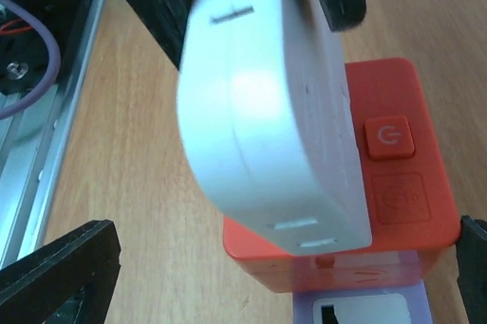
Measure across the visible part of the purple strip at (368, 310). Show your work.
Real size ≈ 4.8 cm
Endpoints: (292, 310), (430, 310)
Size in the image = 430 - 292 = 138 px
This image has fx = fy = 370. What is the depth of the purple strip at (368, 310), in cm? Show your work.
Depth = focal length * real size / size in the image = 370 * 4.8 / 138 = 12.9 cm
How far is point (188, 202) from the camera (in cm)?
20.4
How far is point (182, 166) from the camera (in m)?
0.218
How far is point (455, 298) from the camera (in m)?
0.155
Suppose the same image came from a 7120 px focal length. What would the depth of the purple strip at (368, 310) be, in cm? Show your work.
Depth = focal length * real size / size in the image = 7120 * 4.8 / 138 = 247.7 cm
